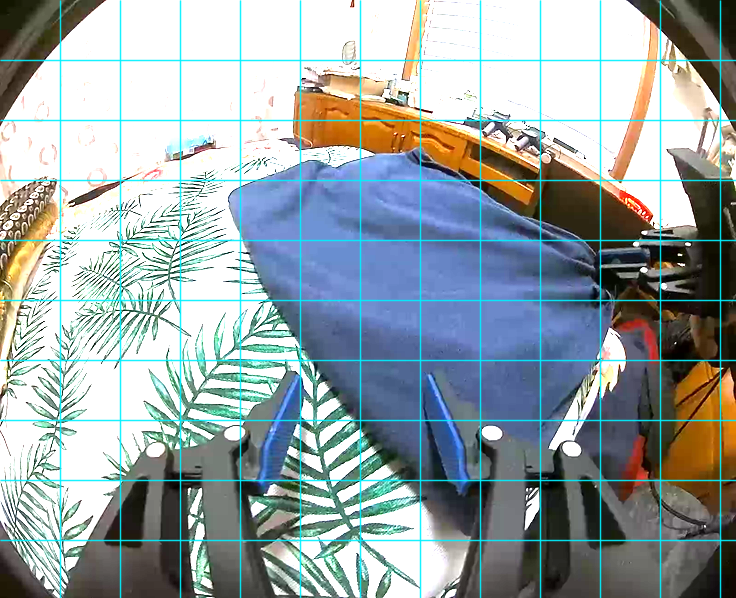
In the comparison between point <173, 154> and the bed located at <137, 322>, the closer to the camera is the bed located at <137, 322>.
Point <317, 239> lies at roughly 22 cm from the camera.
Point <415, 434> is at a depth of 13 cm.
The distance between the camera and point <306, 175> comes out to 27 cm.
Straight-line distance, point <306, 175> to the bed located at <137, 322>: 22 cm.
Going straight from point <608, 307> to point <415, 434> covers 21 cm.
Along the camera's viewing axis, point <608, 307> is 18 cm out.
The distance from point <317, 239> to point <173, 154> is 187 cm.
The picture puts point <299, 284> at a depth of 19 cm.
